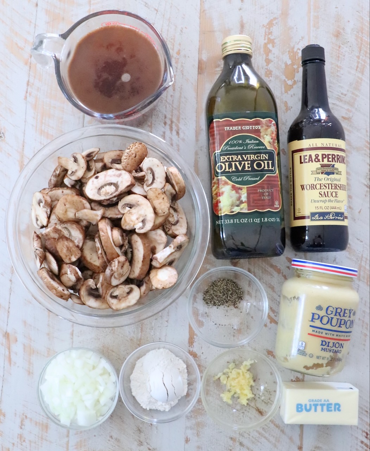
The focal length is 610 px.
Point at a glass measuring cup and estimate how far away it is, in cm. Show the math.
Pixel: (77, 34)
Edges: (33, 44), (173, 72)
Span in the image = sqrt((173 - 33)^2 + (72 - 44)^2) = 143 px
True span: about 15.2 cm
Depth = focal length * true span / span in the image = 610 * 15.2 / 143 = 64.8 cm
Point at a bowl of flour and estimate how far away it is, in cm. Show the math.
Pixel: (159, 382)
Edges: (120, 394), (199, 370)
Span in the image = sqrt((199 - 120)^2 + (394 - 370)^2) = 83 px
True span: about 9.5 cm
Depth = focal length * true span / span in the image = 610 * 9.5 / 83 = 69.8 cm
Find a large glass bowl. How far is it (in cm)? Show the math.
Pixel: (39, 180)
Edges: (11, 197), (204, 251)
Span in the image = sqrt((204 - 11)^2 + (251 - 197)^2) = 200 px
True span: about 22.2 cm
Depth = focal length * true span / span in the image = 610 * 22.2 / 200 = 67.7 cm
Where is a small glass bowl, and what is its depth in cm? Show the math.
Pixel: (181, 402)
Edges: (118, 383), (199, 388)
Span in the image = sqrt((199 - 118)^2 + (388 - 383)^2) = 81 px
True span: about 9.5 cm
Depth = focal length * true span / span in the image = 610 * 9.5 / 81 = 71.5 cm
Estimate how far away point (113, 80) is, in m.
0.647
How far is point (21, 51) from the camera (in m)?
0.709
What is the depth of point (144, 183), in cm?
63.6
